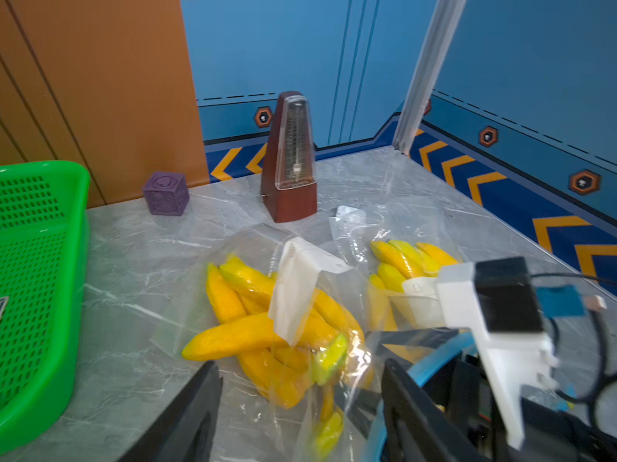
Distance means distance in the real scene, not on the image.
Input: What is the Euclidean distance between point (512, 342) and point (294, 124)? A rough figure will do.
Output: 37 centimeters.
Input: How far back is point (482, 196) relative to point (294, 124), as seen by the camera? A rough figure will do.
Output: 25 centimeters.
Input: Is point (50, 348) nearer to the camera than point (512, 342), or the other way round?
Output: Point (512, 342).
